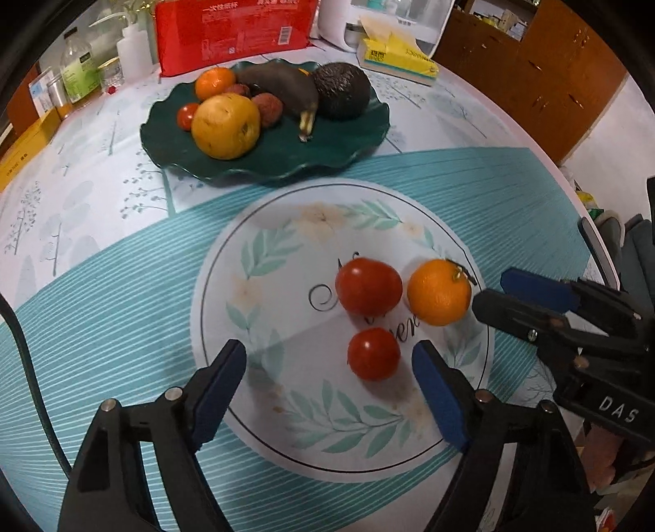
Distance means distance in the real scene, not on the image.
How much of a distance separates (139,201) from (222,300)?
0.378 ft

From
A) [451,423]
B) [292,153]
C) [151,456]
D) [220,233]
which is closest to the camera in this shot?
[451,423]

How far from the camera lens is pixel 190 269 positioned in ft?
0.46

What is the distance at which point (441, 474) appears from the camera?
10.9 centimetres

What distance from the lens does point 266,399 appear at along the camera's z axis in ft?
0.39

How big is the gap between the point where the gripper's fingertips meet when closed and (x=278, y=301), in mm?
36

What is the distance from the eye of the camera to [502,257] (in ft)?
0.61

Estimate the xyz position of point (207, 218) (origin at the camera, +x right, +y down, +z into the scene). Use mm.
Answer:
(-80, -40, 155)

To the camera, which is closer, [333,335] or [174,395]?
[174,395]

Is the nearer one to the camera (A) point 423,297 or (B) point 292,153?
(A) point 423,297

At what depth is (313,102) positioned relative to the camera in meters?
0.17

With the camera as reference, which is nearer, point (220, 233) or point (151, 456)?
point (151, 456)

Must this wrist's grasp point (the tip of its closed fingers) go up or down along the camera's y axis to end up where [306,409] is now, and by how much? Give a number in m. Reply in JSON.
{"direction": "down", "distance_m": 0.035}

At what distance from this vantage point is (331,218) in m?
0.17

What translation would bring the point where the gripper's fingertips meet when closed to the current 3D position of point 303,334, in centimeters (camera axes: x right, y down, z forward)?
(-1.2, -0.4, 0.5)

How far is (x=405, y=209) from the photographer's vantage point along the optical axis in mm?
185

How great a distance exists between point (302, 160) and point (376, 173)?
6.4 cm

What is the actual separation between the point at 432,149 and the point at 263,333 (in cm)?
24.8

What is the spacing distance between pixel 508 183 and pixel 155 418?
376 mm

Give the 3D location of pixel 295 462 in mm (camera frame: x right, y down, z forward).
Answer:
(-16, 97, 106)

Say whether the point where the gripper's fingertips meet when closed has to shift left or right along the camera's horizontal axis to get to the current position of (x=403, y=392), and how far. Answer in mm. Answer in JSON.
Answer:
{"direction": "right", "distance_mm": 45}

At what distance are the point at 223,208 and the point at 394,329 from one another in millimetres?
138

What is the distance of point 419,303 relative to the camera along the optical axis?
133 mm

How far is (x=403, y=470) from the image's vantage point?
110 millimetres

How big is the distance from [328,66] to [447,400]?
0.851 ft

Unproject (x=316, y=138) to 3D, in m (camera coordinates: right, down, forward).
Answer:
(-0.008, -0.121, 0.197)

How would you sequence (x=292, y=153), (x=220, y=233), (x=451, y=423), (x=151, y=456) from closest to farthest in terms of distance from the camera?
(x=451, y=423), (x=151, y=456), (x=220, y=233), (x=292, y=153)
